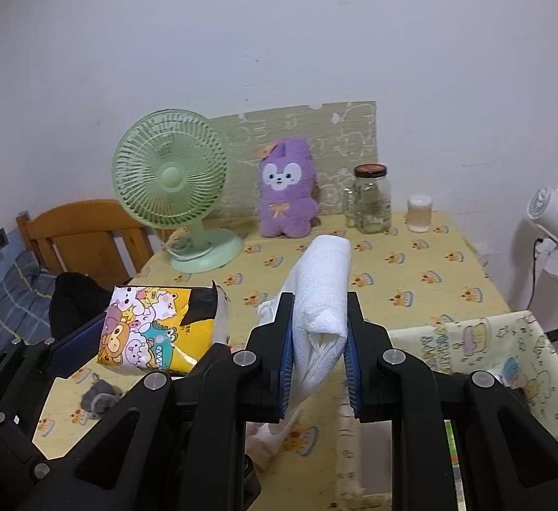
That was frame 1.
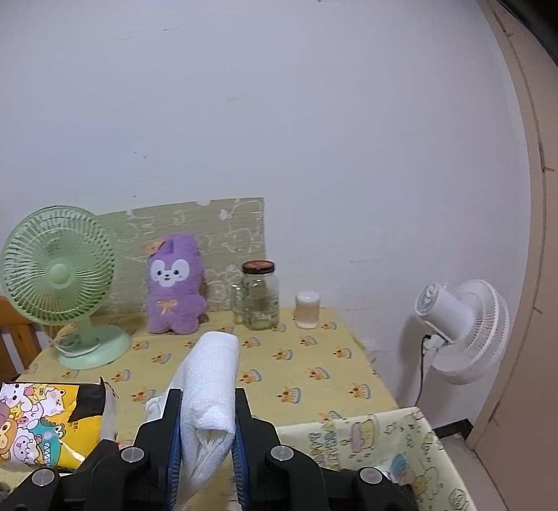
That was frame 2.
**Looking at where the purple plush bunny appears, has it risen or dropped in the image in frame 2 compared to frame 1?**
dropped

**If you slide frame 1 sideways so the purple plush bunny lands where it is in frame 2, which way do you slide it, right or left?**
left

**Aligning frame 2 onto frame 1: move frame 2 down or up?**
up

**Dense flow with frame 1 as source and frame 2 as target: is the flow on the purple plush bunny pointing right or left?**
left

